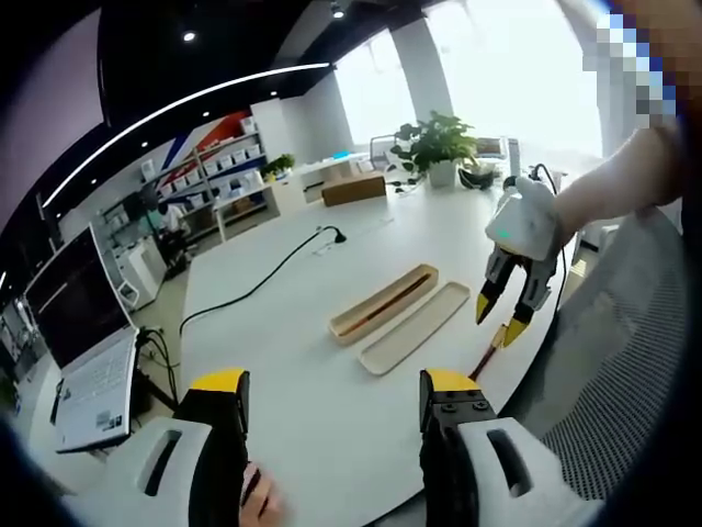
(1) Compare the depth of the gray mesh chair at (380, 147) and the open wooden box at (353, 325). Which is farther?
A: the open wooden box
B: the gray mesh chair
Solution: B
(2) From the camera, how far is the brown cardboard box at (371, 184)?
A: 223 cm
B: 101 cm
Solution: B
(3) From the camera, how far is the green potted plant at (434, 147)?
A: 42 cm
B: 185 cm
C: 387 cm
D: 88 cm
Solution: D
